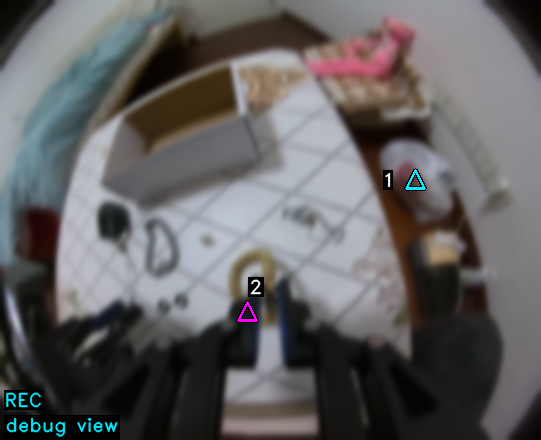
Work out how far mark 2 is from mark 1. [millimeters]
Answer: Approx. 561 mm.
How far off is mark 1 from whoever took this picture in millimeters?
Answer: Approx. 442 mm.
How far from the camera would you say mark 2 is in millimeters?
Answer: Approx. 90 mm.
